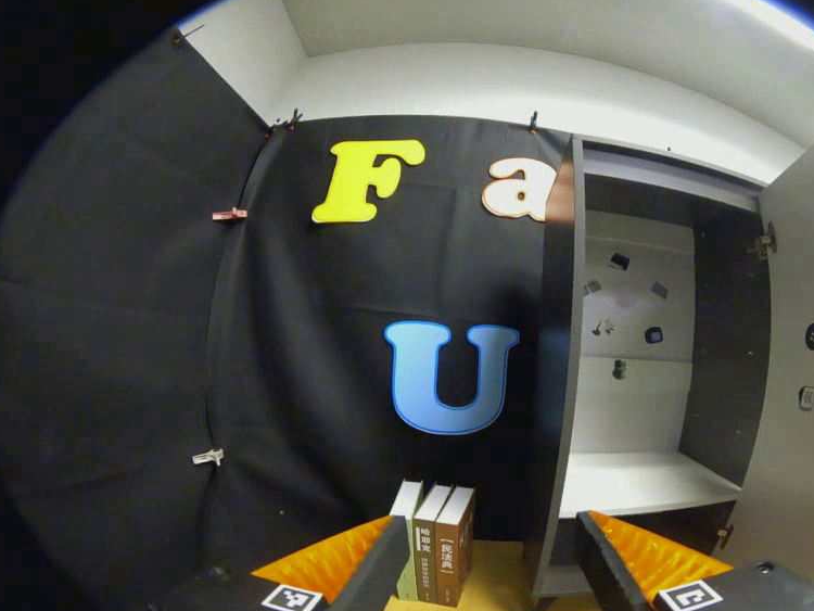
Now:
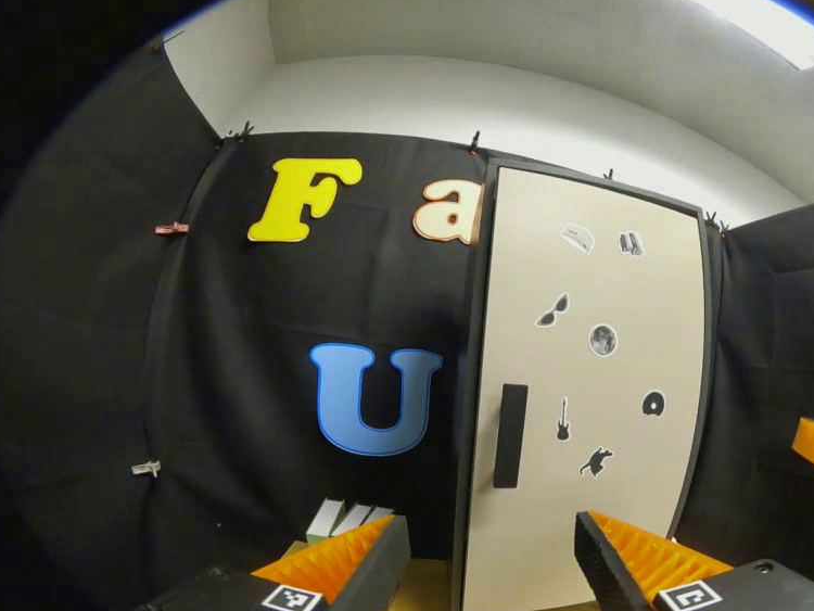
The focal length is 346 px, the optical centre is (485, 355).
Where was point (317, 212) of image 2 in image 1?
[383, 192]
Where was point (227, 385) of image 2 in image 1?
[298, 368]
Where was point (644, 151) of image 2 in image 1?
[693, 130]
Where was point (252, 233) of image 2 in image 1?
[317, 215]
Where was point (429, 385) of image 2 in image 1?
[506, 361]
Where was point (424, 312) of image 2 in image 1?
[499, 287]
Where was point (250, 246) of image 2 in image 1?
[315, 228]
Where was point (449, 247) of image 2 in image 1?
[520, 224]
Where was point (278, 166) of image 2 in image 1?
[336, 149]
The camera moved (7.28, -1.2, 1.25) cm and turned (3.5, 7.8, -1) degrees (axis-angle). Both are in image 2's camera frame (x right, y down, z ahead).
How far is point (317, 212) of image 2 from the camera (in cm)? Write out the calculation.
Same point in image 1: (383, 192)
Lens distortion: too large to triangulate
Depth ≈ 75.2 cm
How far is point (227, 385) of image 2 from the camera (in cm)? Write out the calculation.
Same point in image 1: (298, 368)
Lens distortion: too large to triangulate
Depth ≈ 67.8 cm
